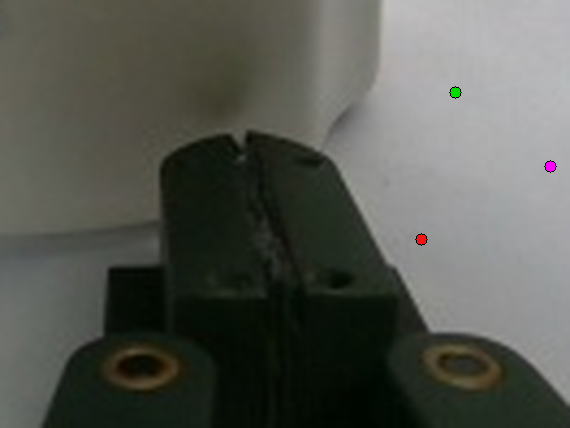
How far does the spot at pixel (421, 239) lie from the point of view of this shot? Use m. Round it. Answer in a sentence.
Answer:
The distance from the camera to the spot at pixel (421, 239) is 0.13 m.
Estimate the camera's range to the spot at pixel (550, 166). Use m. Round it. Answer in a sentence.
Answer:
Seen from the camera, the spot at pixel (550, 166) lies at a depth of 0.13 m.
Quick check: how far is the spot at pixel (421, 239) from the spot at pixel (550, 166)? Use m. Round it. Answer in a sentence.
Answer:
The real-world distance between the spot at pixel (421, 239) and the spot at pixel (550, 166) is approximately 0.02 m.
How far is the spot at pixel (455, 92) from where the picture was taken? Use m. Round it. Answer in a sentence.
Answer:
The spot at pixel (455, 92) lies at roughly 0.14 m from the camera.
